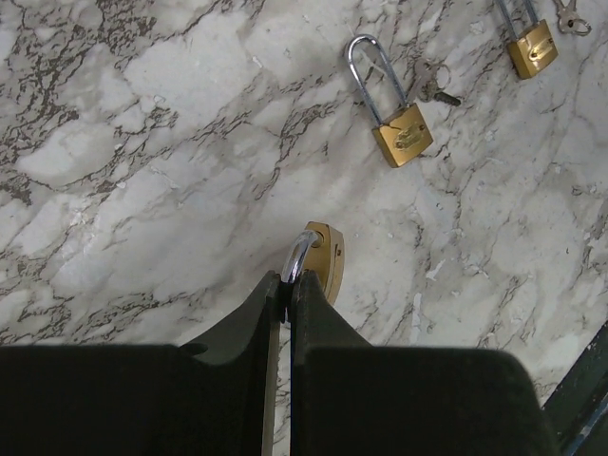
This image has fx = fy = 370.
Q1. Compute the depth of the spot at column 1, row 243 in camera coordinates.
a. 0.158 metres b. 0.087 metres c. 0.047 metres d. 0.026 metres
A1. a.

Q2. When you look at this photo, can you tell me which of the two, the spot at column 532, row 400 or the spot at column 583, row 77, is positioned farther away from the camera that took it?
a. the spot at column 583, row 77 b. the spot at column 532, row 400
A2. a.

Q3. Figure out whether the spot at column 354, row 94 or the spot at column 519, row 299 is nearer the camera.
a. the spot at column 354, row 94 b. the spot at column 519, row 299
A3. a.

